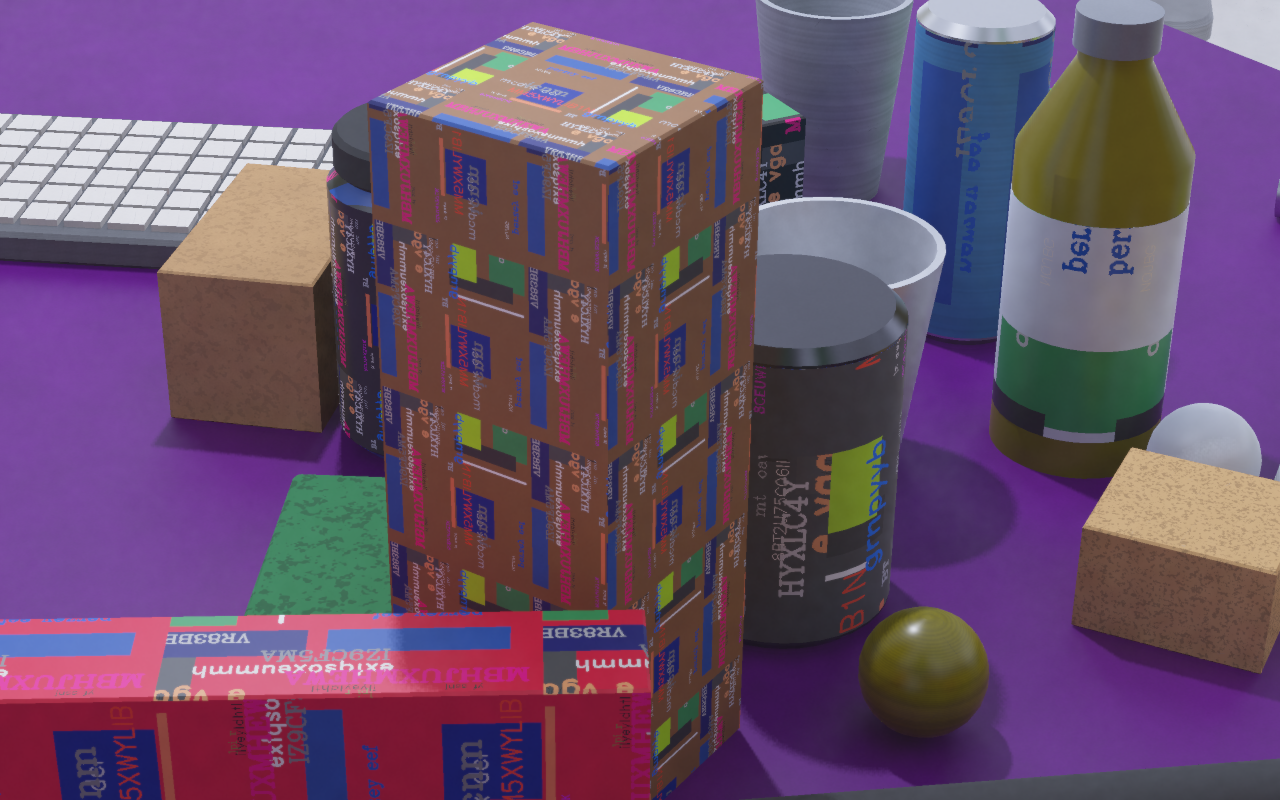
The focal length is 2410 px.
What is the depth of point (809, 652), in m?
0.779
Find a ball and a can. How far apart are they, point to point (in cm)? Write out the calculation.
Ball: pixel (923, 672), depth ≈ 71.6 cm
Can: pixel (972, 144), depth ≈ 92.1 cm
Difference across the image ≈ 18.4 cm
Depth difference = 92.1 - 71.6 = 20.5 cm
Distance = sqrt(difference across the image^2 + depth difference^2) = sqrt(18.4^2 + 20.5^2) = 27.5 cm
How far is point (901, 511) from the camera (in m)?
0.855
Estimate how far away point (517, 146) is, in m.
0.599
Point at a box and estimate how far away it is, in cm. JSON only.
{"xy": [1184, 560], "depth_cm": 76.3}
